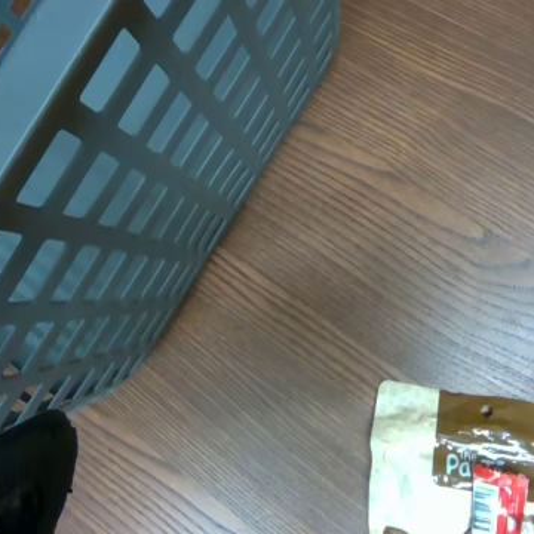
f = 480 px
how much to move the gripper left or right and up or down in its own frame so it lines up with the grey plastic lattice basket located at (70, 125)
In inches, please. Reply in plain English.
To center the grey plastic lattice basket located at (70, 125) on the tool axis, the gripper moves 3.0 in left and 1.9 in up.

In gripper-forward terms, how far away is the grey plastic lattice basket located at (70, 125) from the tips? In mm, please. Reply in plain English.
In the gripper's forward direction, the gap from the tips to the grey plastic lattice basket located at (70, 125) measures 76 mm.

